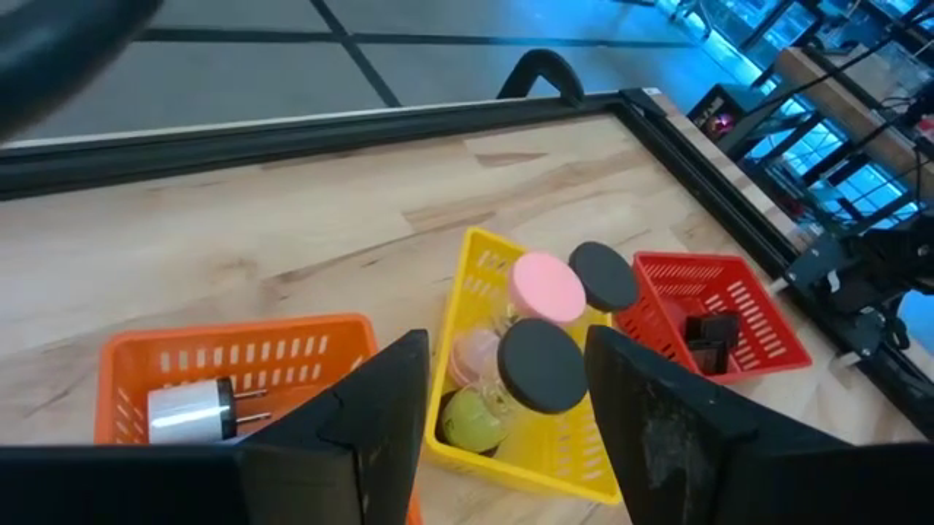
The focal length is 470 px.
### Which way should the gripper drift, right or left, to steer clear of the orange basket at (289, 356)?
right

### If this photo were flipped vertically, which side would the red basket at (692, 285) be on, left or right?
right

